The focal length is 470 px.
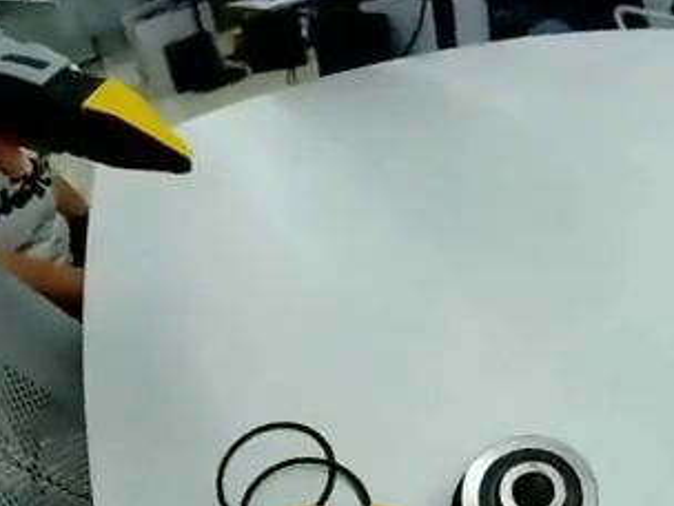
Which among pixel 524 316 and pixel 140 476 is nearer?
pixel 140 476

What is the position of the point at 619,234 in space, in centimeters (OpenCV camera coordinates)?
(15.0, -1.2, 21.9)

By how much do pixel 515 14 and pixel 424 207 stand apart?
5.828 ft

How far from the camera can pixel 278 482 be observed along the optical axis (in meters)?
0.148

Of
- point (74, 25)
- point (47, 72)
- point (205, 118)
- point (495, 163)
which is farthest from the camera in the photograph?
point (74, 25)

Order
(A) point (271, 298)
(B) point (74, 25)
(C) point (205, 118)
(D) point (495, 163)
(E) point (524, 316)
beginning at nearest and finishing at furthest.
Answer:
1. (E) point (524, 316)
2. (A) point (271, 298)
3. (D) point (495, 163)
4. (C) point (205, 118)
5. (B) point (74, 25)

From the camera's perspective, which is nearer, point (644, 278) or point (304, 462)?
point (304, 462)

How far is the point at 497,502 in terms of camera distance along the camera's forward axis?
111 millimetres

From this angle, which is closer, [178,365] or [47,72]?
[47,72]

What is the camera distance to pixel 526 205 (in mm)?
251

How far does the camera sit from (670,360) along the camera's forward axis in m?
0.152

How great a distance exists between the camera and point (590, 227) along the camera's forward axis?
22.7 centimetres

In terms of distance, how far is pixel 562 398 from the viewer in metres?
0.153

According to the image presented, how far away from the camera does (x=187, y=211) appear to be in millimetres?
310

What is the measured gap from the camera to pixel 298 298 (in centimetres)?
22.2

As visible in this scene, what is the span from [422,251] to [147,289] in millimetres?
151

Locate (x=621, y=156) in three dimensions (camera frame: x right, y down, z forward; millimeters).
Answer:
(198, -70, 282)

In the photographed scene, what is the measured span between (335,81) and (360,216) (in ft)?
0.934

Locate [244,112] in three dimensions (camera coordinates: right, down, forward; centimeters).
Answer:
(-9.5, -14.6, 46.5)

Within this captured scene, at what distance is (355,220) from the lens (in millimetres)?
265

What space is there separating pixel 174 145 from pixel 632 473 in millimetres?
194

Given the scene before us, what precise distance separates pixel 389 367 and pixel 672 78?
0.494m

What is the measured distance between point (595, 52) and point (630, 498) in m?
0.569
